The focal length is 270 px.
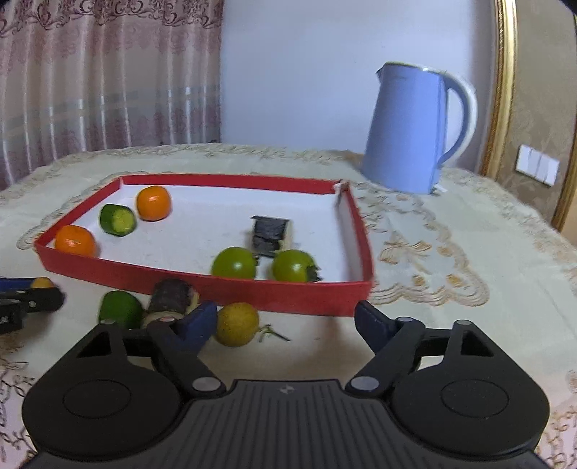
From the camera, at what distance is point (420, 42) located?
69.6 centimetres

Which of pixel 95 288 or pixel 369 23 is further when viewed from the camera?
pixel 369 23

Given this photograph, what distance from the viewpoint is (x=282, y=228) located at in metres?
0.231

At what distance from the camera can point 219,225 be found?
29.1 cm

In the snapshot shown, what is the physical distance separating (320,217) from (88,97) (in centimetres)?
100.6

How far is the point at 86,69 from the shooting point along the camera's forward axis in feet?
2.064

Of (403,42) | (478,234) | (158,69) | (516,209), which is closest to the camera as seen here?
(478,234)

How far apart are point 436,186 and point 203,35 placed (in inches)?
50.54

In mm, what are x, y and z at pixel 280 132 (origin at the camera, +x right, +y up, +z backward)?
(-25, 499, -1176)

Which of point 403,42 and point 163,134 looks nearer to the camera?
point 403,42

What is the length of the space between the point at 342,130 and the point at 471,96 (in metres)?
0.770

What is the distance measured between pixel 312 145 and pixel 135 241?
3.337 feet

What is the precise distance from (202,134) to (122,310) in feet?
4.386

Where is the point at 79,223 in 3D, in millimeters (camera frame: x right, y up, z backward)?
(-247, 20, -252)

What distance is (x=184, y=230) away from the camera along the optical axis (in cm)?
27.6

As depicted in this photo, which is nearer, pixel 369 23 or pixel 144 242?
pixel 144 242

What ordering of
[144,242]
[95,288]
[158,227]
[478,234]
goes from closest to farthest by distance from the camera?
[95,288] → [144,242] → [158,227] → [478,234]

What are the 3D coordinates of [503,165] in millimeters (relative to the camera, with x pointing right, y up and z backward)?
(726, 252, -655)

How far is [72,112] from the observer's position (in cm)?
66.3

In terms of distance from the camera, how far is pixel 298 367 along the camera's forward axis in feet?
0.503

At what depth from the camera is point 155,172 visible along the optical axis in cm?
45.2

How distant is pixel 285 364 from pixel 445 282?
177mm

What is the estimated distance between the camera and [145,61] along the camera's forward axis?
0.810 metres
